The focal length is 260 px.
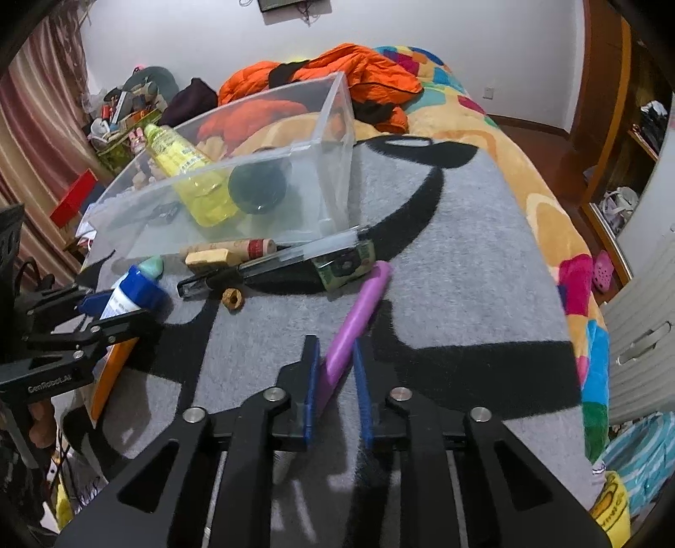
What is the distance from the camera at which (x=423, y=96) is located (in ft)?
1.855

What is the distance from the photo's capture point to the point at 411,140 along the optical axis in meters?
0.214

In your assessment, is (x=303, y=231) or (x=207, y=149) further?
(x=207, y=149)

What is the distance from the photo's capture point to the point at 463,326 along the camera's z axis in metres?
0.124

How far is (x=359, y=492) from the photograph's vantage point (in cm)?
9.1

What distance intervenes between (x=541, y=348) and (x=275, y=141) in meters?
0.300

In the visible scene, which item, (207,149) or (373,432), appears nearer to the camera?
(373,432)

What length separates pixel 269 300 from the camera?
157 mm

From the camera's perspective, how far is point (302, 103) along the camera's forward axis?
21.6cm

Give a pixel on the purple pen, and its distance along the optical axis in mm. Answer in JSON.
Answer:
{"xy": [359, 312], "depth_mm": 133}

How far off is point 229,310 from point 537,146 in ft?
6.866

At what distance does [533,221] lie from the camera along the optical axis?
31.2cm

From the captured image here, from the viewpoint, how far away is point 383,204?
0.584ft

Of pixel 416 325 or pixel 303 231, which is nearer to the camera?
pixel 416 325

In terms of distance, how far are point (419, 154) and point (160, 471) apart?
0.826 ft

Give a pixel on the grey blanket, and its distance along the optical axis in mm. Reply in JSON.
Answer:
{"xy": [464, 274], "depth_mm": 139}

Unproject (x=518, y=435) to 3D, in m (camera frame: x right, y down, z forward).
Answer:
(0.093, 0.078, 0.087)

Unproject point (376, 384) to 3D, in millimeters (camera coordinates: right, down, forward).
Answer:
(15, 36, 83)

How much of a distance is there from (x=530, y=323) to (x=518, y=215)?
8.8 cm
